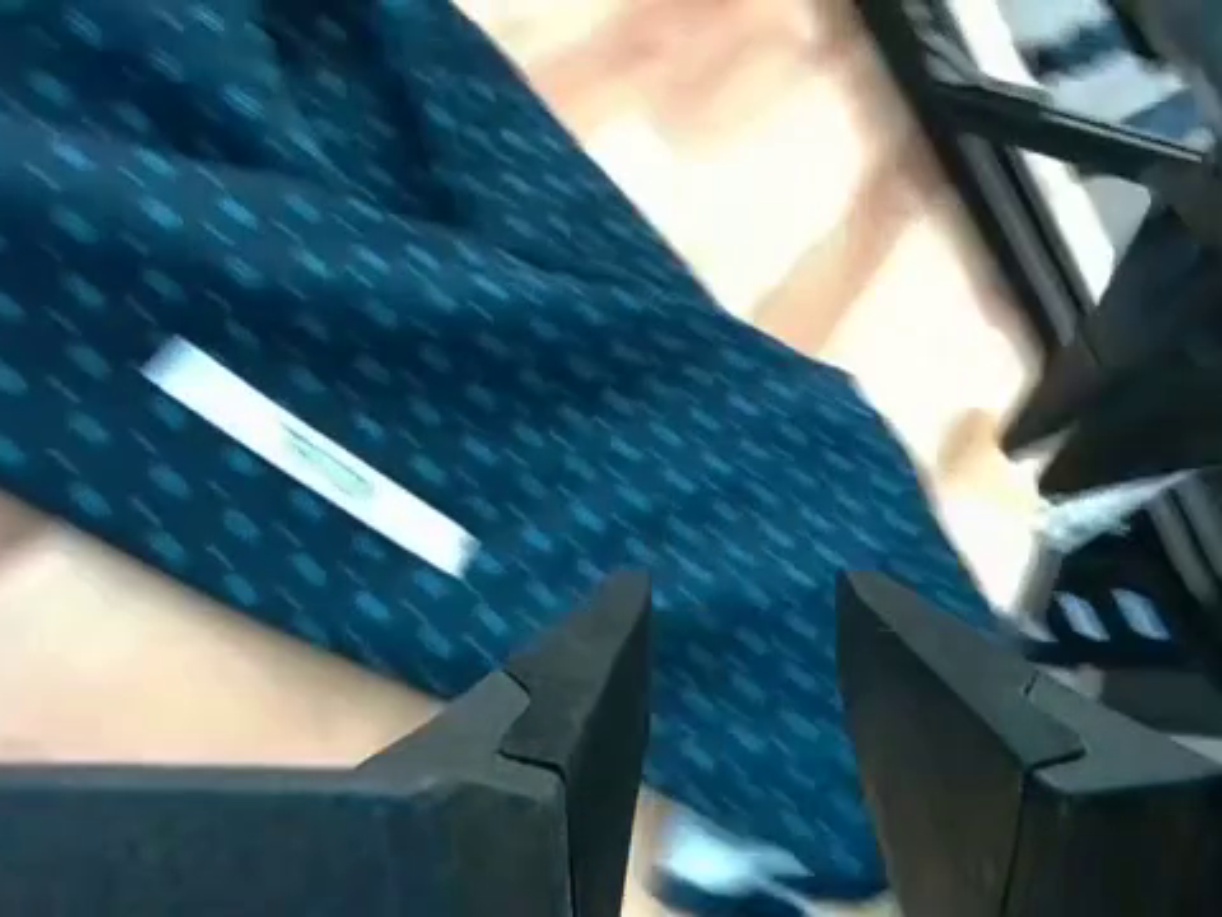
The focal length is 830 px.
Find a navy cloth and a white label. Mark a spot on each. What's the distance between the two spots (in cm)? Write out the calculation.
Navy cloth: at (268, 179), depth ~ 20.2 cm
White label: at (182, 370), depth ~ 19.4 cm
Difference in the image plane ~ 5.1 cm
Depth difference = 20.2 - 19.4 = 0.8 cm
Straight-line distance = sqrt(difference in the image plane**2 + depth difference**2) = sqrt(5.1**2 + 0.8**2) = 5.2 cm
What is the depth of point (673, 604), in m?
0.267
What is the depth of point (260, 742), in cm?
20.1
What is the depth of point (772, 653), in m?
0.287
